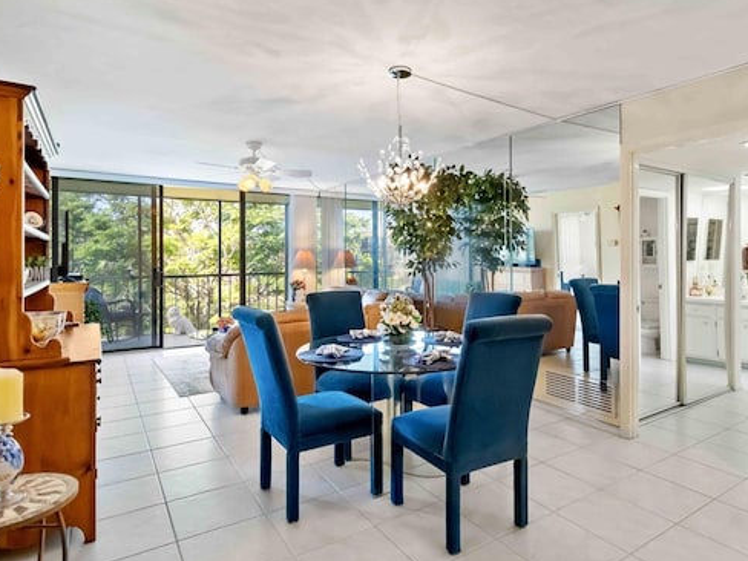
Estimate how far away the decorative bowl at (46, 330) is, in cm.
241.6
